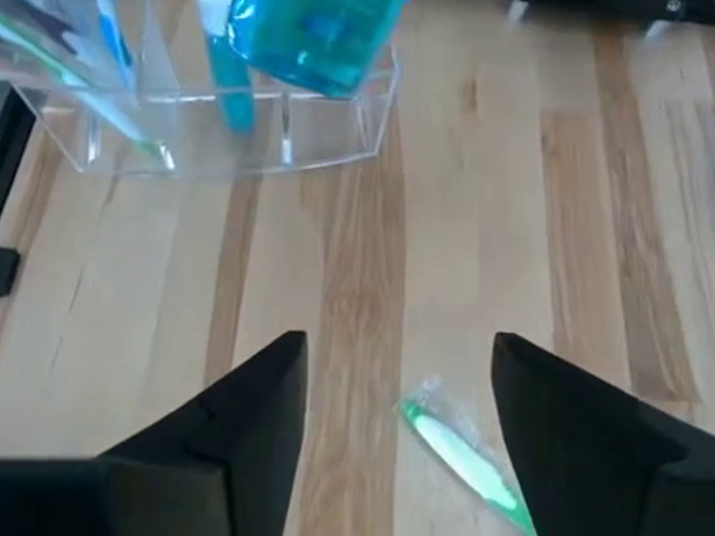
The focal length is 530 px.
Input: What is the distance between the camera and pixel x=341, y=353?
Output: I'd say 28.8 cm.
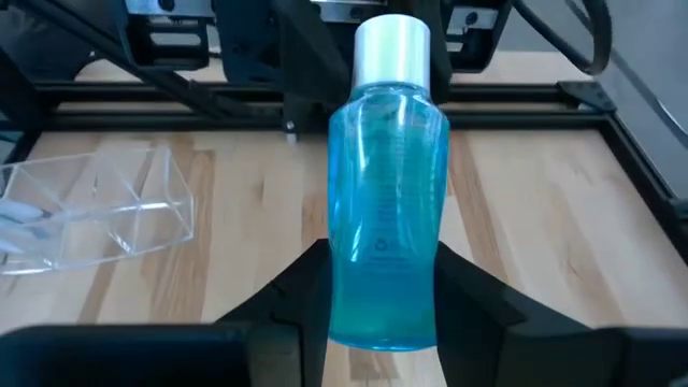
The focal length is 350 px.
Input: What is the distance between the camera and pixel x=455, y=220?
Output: I'd say 38.1 cm.
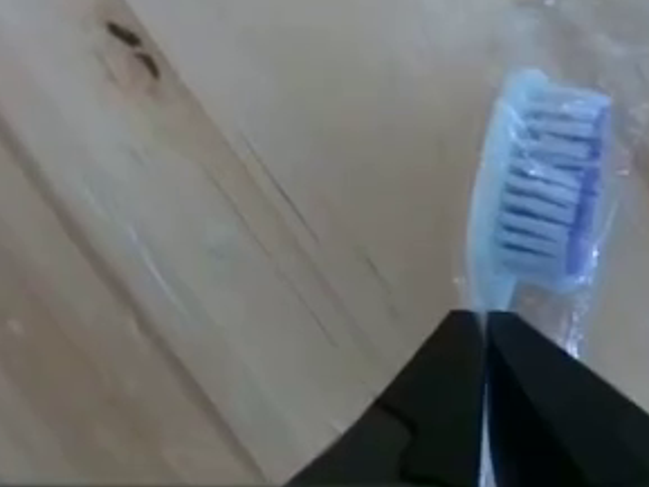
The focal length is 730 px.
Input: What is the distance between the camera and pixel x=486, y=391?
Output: I'd say 8.5 cm.
